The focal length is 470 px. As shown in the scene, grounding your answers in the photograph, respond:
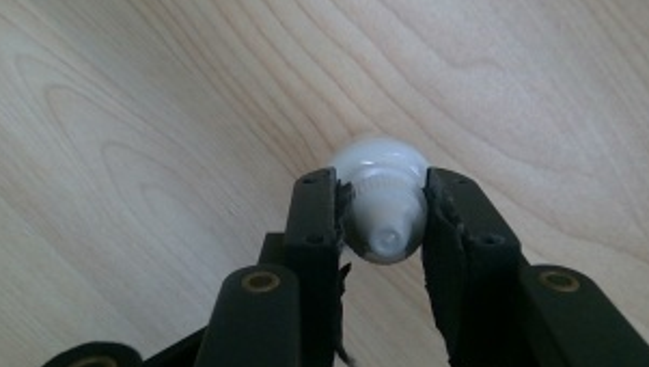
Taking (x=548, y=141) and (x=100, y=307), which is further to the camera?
(x=100, y=307)

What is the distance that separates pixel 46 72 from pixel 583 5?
0.197 metres

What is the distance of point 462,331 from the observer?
7.8cm

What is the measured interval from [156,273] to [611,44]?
0.191 metres

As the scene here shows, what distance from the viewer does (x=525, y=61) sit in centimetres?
16.5

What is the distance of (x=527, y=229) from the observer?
0.176 meters

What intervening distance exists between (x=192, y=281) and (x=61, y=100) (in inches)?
3.34

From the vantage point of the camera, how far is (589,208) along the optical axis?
17.2cm

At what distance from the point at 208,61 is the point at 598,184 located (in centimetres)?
15.2

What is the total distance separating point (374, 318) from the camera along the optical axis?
187 mm

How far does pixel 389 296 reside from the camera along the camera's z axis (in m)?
0.184

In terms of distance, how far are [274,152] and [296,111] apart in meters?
0.017

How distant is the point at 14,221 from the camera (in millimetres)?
190

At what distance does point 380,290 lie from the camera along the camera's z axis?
18.4cm

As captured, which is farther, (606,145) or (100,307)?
(100,307)

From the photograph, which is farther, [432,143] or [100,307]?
[100,307]

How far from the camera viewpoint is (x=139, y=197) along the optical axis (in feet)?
0.605

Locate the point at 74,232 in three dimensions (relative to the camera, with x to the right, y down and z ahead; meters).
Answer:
(-0.099, 0.019, 0.189)

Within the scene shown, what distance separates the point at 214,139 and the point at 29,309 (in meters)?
0.107

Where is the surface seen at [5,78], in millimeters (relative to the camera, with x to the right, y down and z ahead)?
(-120, -39, 180)

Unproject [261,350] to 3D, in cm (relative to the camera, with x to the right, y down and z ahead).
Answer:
(-0.8, 2.1, 5.8)
